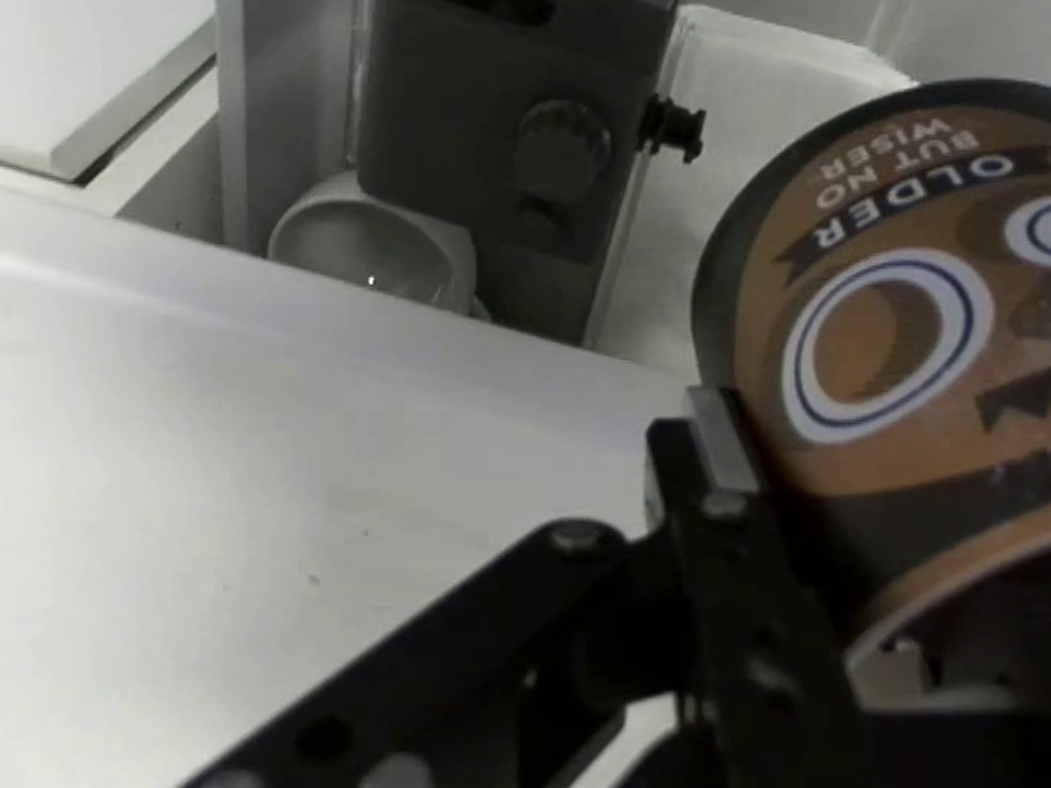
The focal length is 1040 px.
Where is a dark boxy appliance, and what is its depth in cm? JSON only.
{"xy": [517, 115], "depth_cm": 30.6}
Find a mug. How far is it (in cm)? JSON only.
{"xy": [1001, 299], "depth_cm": 12.5}
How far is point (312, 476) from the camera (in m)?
0.351
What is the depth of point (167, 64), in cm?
43.5
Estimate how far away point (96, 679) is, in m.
0.475
